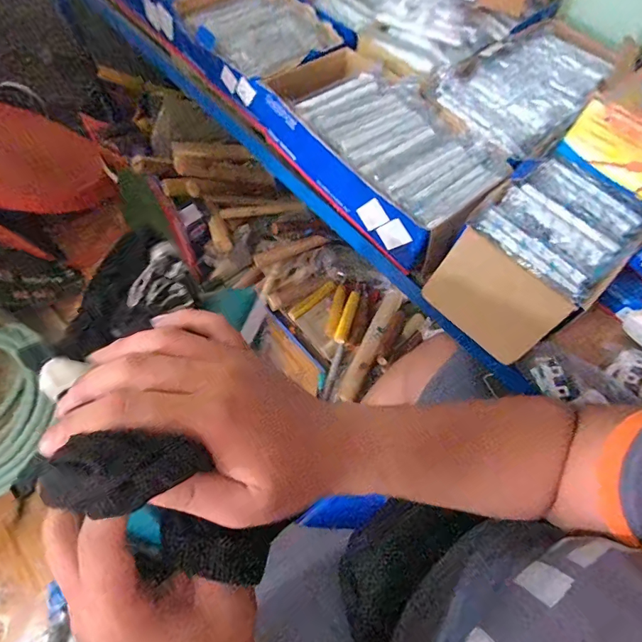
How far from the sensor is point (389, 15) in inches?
22.26

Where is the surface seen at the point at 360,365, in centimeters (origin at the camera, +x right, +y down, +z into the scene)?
(8.9, 10.0, 92.1)

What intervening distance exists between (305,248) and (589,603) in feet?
2.975

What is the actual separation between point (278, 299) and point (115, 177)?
76.8 centimetres

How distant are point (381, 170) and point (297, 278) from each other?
0.612 metres

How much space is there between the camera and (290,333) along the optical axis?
1074mm

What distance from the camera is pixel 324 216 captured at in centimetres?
54.4

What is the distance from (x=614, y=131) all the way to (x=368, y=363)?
615 millimetres

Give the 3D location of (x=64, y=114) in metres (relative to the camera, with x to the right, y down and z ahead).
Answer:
(-0.909, -0.731, 1.440)

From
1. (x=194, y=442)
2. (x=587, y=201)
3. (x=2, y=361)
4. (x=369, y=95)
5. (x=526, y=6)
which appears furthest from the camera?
(x=2, y=361)

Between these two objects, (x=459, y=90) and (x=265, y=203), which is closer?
(x=459, y=90)

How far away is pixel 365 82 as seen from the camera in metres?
0.519

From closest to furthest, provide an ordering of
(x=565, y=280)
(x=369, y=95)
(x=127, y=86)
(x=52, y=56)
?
(x=565, y=280) → (x=369, y=95) → (x=127, y=86) → (x=52, y=56)

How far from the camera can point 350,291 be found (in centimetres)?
102.7

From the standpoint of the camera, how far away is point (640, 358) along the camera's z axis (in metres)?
0.420

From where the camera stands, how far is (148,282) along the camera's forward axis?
29.6cm

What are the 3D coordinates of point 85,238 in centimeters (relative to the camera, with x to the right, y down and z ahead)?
(-74.6, -26.2, 128.9)

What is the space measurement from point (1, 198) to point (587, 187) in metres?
1.389

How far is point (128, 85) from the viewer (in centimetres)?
104.1

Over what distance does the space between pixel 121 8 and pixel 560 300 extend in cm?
80.8

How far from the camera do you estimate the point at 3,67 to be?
131.8 cm

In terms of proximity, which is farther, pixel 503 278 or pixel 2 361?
pixel 2 361
